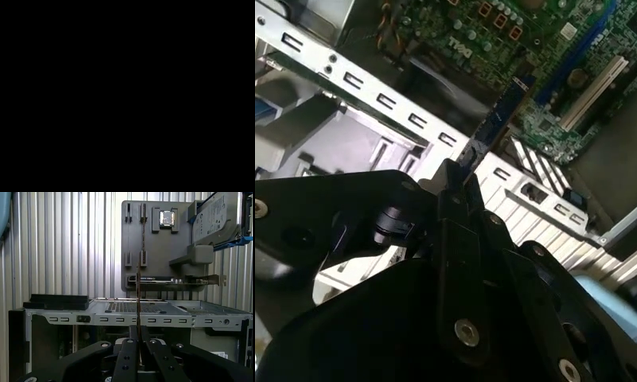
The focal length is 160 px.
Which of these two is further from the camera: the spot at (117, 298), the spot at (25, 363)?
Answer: the spot at (117, 298)
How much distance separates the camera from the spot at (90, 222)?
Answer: around 37.1cm
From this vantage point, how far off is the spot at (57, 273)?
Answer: around 37.4cm
